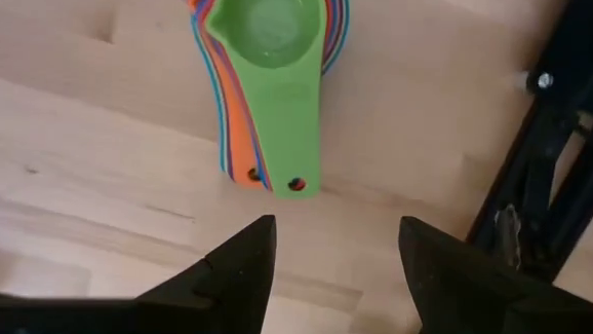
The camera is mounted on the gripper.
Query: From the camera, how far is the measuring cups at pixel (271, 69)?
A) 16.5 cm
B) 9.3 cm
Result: A
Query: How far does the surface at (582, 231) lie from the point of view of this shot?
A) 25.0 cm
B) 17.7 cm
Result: A
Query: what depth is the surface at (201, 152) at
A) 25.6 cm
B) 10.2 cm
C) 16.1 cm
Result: A
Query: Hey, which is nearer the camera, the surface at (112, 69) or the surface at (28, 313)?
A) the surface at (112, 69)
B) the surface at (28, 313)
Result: B
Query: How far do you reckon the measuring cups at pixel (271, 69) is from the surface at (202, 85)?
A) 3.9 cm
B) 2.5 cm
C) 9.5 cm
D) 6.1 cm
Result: C
